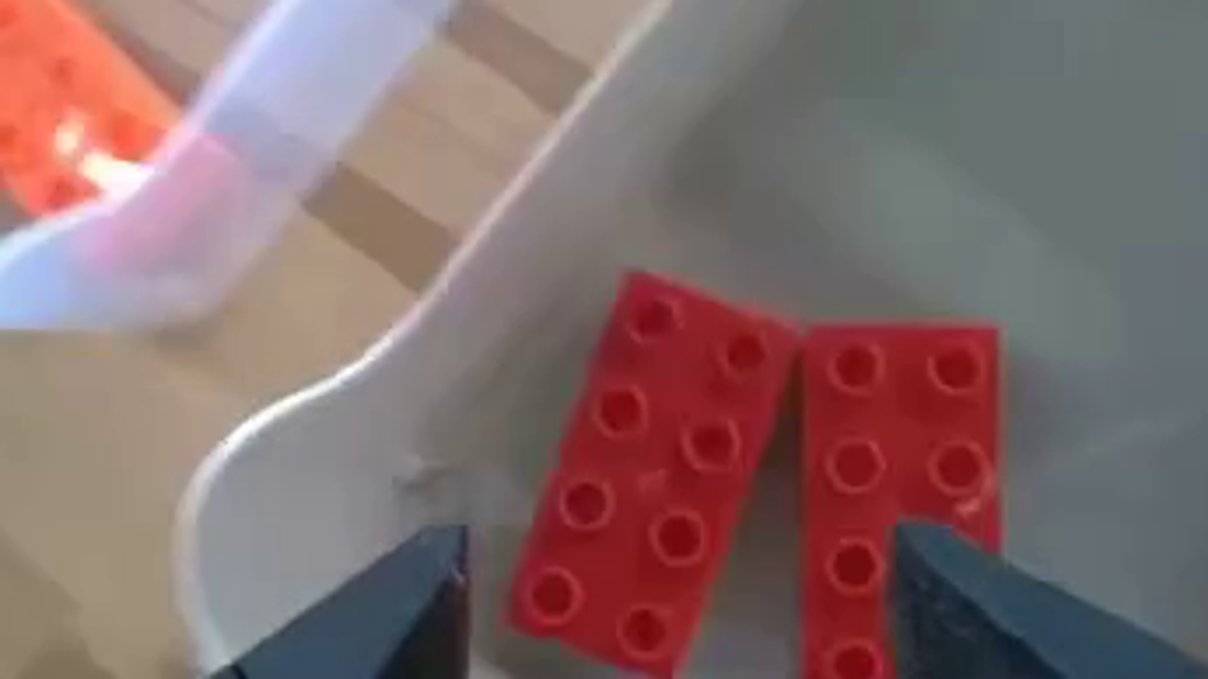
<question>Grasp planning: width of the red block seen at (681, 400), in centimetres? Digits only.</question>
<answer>3.1</answer>
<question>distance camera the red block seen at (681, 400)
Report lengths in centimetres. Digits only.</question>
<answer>18.9</answer>
